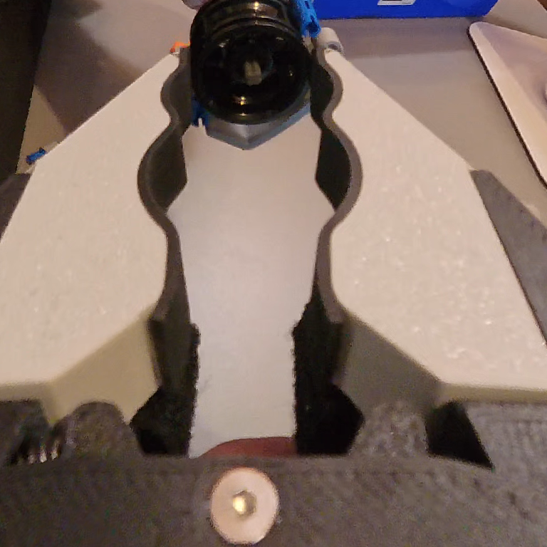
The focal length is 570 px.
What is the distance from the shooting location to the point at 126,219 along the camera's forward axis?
8.4 cm

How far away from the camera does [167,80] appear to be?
10.9 centimetres

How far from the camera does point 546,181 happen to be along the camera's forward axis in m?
0.397

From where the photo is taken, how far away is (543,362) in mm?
72

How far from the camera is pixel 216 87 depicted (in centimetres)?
13.4

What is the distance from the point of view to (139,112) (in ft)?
0.332

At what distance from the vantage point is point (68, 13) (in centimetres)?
33.9
